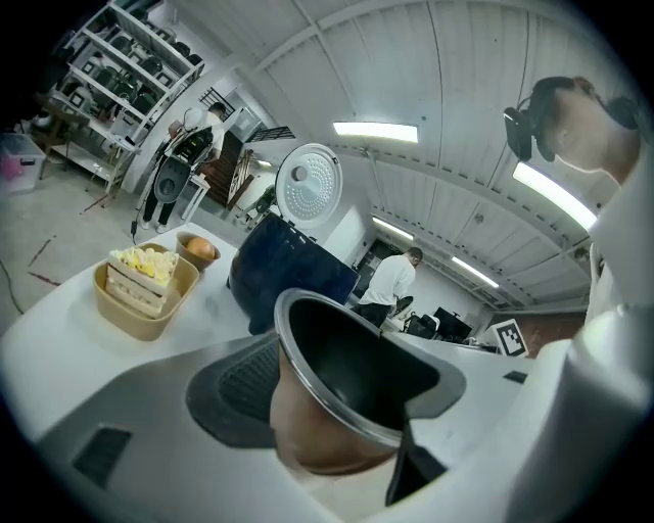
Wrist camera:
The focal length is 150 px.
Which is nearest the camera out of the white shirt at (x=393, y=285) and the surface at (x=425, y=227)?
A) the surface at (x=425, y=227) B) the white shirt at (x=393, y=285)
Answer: B)
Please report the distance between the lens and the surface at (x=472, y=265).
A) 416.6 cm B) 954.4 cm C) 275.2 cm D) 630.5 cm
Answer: C)
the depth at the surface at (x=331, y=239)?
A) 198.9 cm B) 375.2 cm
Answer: B)
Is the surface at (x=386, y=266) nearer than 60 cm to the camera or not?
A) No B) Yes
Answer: A)
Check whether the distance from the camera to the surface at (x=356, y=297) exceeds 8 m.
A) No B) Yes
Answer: A)
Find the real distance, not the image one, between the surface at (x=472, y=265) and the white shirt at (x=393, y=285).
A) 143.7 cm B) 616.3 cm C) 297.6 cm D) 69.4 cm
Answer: C)
